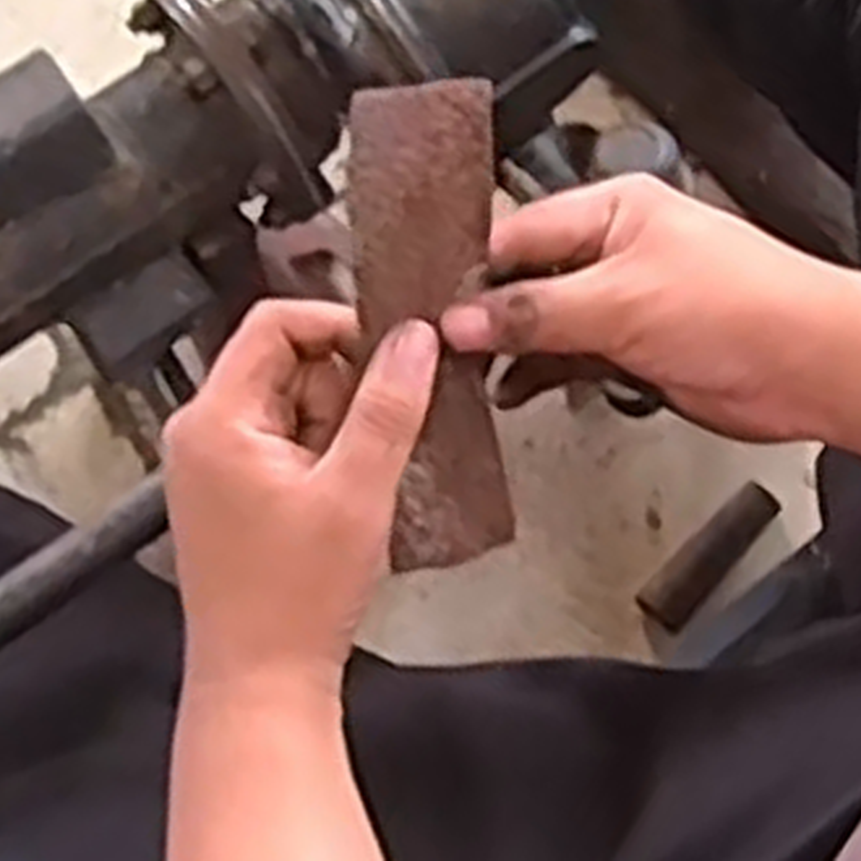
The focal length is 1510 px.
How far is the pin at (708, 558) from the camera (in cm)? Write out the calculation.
Edges: (765, 487), (649, 622)
Real size: about 10.8 cm
Size in pixels = sqrt((765 - 649)^2 + (622 - 487)^2) = 178 px
Depth = focal length * real size / size in pixels = 1510 * 10.8 / 178 = 91.6 cm
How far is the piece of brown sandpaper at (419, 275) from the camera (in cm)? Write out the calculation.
Edges: (419, 82), (444, 568)
Real size: about 16.7 cm
Size in pixels = sqrt((444 - 419)^2 + (568 - 82)^2) = 487 px
Depth = focal length * real size / size in pixels = 1510 * 16.7 / 487 = 51.8 cm
